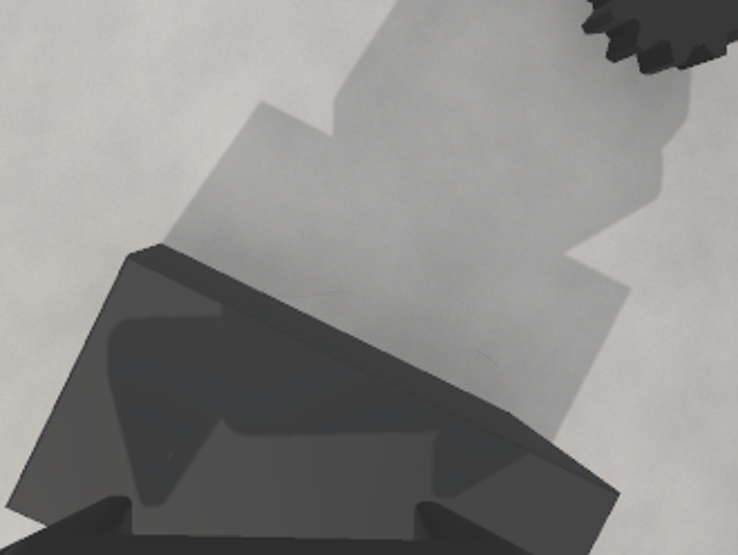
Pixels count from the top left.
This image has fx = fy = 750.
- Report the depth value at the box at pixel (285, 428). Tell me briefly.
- 17.2 cm from the camera.
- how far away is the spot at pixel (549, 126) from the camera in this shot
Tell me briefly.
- Looks like 25.6 cm.
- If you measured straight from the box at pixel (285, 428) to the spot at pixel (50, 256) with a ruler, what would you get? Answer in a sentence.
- They're about 11.0 cm apart.
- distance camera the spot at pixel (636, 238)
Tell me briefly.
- About 26.4 cm from the camera.
